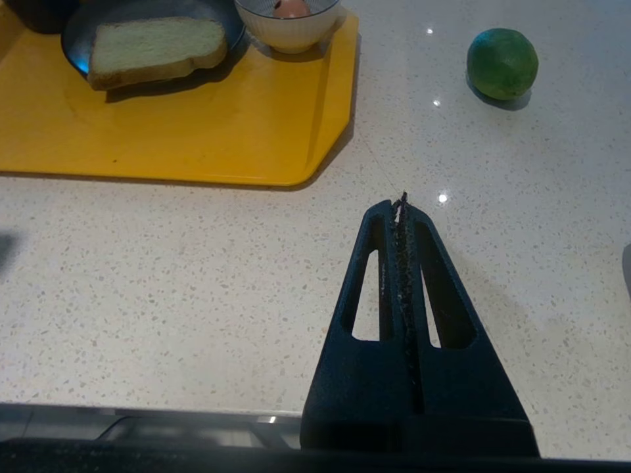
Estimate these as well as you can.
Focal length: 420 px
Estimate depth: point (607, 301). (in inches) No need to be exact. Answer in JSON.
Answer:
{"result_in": 12}
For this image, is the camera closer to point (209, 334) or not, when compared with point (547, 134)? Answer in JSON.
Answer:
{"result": true}
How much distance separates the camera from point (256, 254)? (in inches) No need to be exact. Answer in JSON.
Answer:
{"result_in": 14}
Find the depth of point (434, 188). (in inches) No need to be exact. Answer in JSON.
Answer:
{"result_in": 15}
